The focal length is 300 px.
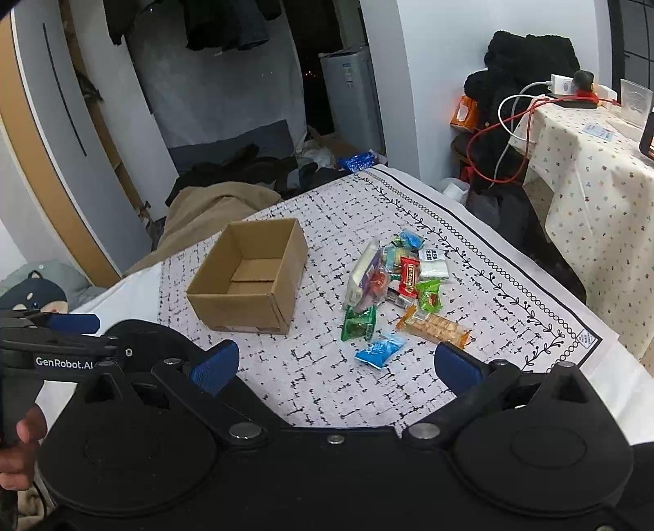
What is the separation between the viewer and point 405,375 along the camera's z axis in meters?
0.398

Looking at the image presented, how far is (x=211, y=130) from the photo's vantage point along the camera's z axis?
1.912 m

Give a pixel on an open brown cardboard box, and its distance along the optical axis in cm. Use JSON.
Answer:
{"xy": [249, 277], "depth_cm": 60.9}

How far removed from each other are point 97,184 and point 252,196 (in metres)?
0.828

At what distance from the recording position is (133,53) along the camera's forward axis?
128.3cm

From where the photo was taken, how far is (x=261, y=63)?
1771 millimetres

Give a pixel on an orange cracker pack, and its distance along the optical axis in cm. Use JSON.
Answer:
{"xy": [435, 328], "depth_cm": 41.3}

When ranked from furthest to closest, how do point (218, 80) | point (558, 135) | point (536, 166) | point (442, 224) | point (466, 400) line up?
point (218, 80), point (442, 224), point (536, 166), point (558, 135), point (466, 400)

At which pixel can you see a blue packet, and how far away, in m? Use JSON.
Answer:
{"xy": [380, 349], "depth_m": 0.414}

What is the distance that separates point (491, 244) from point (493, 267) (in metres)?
0.060

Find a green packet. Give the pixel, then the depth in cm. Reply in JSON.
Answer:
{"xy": [358, 323], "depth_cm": 44.6}

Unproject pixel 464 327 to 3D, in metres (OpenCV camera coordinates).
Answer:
(0.186, 0.088, 0.407)

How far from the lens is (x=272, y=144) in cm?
209.8

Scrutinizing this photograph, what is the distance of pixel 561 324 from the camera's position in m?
0.378

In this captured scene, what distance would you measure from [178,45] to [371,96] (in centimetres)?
135.3

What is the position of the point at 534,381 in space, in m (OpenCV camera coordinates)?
(0.060, 0.035, 0.073)

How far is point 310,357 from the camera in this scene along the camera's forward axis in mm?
456

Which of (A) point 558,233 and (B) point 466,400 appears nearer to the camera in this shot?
(B) point 466,400

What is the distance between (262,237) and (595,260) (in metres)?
0.657

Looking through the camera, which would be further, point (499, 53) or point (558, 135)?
point (499, 53)

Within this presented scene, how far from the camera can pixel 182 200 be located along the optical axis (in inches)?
48.46
